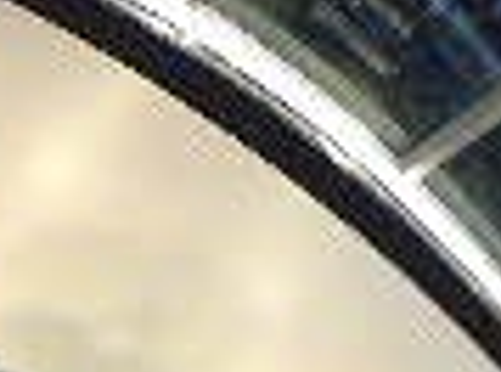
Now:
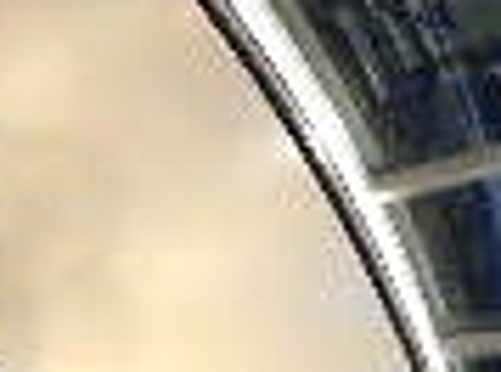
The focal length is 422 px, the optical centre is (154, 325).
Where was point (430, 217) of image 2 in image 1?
[476, 175]
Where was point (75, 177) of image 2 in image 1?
[33, 257]
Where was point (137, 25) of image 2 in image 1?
[69, 106]
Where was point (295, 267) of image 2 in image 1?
[292, 274]
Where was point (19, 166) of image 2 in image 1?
out of view
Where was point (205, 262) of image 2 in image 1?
[181, 295]
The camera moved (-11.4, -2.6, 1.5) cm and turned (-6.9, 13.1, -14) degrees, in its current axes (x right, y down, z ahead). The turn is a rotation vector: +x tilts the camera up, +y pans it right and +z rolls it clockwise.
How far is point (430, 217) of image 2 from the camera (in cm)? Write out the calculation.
Match in image 1: (476, 175)
Lens distortion: too large to triangulate
Depth ≈ 187.3 cm
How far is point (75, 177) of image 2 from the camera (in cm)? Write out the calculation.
Match in image 1: (33, 257)
Lens distortion: too large to triangulate
Depth ≈ 34.6 cm
